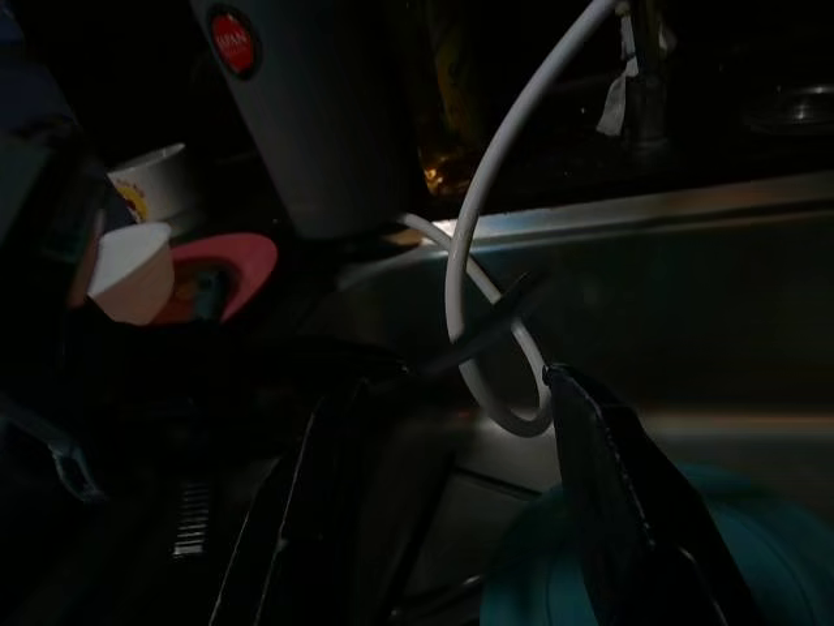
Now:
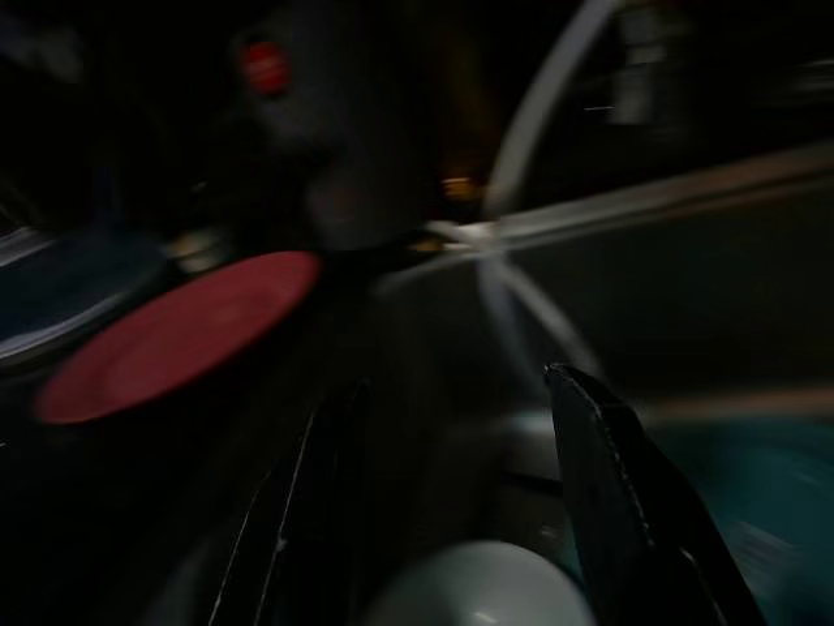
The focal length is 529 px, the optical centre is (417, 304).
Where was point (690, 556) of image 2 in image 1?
on the gripper
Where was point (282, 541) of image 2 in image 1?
on the gripper
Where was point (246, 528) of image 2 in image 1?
on the gripper
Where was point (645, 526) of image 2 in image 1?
on the gripper
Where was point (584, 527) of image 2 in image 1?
on the gripper
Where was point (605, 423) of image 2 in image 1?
on the gripper
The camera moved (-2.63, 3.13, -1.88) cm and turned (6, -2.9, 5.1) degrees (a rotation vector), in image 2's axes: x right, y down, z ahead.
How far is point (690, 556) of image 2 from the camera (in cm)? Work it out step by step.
Match in image 1: it moves with the camera, so can't triangulate
Depth ~ 6.4 cm
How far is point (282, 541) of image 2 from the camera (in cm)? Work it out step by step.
Match in image 1: it moves with the camera, so can't triangulate
Depth ~ 6.7 cm
